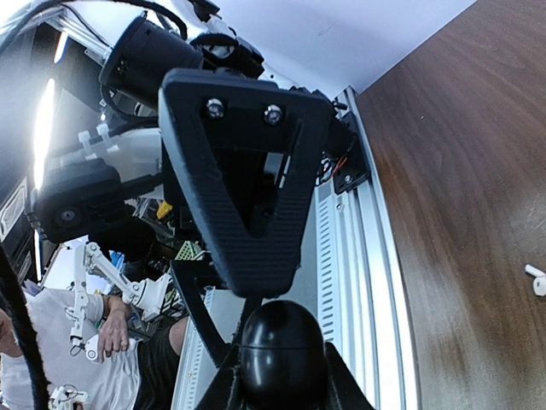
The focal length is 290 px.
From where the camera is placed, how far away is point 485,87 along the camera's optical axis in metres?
0.308

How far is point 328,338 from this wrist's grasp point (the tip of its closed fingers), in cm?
27.3

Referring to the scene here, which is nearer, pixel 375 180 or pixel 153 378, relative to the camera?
pixel 375 180

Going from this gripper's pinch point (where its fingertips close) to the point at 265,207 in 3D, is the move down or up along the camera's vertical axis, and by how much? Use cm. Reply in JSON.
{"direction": "up", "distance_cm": 5.2}

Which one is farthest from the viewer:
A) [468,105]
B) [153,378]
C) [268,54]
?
[153,378]

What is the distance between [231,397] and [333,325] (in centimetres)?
30.8

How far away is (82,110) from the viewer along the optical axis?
0.662m

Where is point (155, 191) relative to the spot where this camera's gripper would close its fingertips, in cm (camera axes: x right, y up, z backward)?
(-6.7, 6.1, -5.4)

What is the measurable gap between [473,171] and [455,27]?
0.342 m

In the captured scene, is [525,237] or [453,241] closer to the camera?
[525,237]

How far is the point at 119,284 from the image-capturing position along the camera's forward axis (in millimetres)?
824

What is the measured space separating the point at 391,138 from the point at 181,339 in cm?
72.7

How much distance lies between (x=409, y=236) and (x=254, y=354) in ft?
0.981

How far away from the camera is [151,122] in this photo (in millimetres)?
146

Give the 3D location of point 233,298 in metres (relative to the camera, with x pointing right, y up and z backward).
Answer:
(-0.089, -0.194, -0.565)

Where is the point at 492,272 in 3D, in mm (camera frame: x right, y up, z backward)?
(201, -64, -213)

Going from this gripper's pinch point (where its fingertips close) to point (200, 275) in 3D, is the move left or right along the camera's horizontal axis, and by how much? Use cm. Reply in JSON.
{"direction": "left", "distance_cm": 4.8}

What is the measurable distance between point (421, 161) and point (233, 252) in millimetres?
356

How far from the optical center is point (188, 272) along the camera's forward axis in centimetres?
16.9

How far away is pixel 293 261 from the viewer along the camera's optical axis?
0.243ft

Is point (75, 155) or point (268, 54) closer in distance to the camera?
point (75, 155)

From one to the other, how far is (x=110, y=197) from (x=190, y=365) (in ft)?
1.916

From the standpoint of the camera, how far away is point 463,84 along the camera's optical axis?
343 mm

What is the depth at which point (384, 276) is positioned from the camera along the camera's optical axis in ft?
1.036

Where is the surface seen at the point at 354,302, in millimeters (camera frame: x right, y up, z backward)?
(94, -121, -331)

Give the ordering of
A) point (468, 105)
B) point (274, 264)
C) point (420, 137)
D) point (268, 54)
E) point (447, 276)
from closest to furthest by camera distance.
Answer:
point (274, 264) → point (447, 276) → point (468, 105) → point (420, 137) → point (268, 54)

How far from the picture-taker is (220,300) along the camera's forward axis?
0.604m
